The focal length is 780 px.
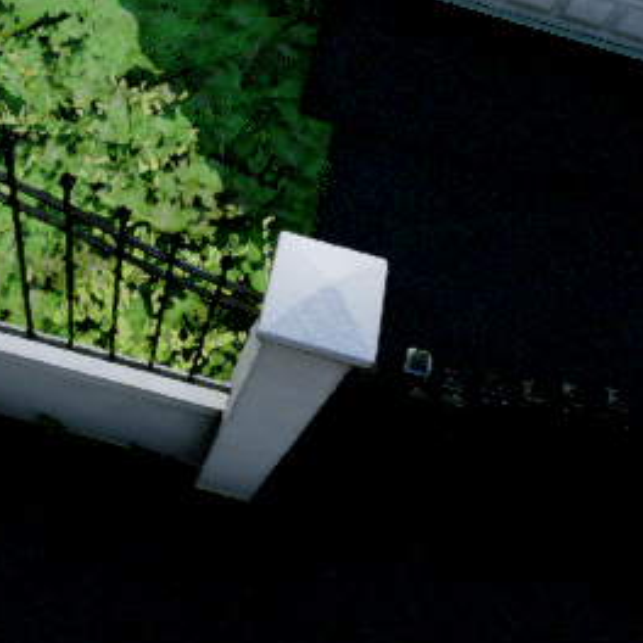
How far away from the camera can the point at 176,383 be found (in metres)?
4.05

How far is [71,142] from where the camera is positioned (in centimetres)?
562

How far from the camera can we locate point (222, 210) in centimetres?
573

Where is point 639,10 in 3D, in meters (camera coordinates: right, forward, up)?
(2.78, 6.59, 2.76)

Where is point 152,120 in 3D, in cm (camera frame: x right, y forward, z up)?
(-135, 587, 161)

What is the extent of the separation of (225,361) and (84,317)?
3.22 feet

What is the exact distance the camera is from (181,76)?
6.10 metres

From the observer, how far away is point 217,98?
6.11m

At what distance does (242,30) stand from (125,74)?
1.16 meters

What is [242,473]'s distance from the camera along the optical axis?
4579 millimetres

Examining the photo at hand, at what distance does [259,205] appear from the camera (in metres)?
5.82

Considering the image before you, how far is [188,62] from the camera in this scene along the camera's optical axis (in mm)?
6155

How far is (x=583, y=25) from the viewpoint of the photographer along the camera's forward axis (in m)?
6.81

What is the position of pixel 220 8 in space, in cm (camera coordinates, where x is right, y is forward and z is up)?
(-91, 648, 281)
